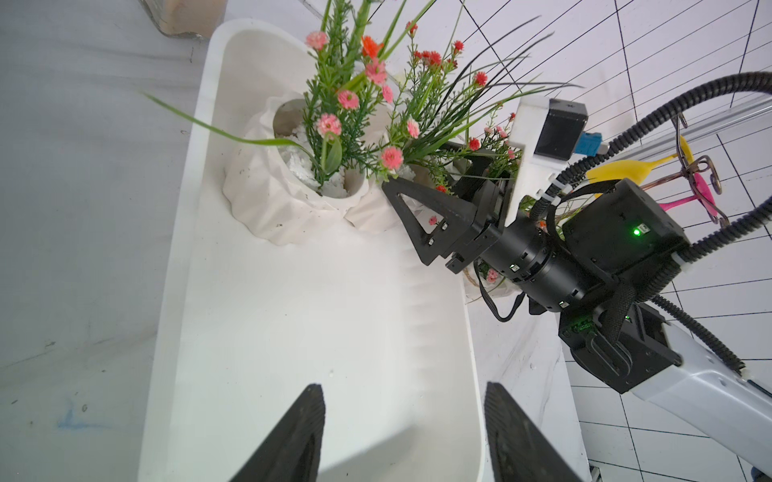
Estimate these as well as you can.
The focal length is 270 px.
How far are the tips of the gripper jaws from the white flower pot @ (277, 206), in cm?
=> 13.9 cm
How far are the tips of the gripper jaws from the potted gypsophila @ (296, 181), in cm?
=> 13.0 cm
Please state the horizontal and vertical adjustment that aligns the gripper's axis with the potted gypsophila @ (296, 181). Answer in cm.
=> 6.4 cm left, 4.3 cm up
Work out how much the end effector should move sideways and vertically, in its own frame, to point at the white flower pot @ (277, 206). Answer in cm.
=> 8.1 cm left, 2.6 cm up
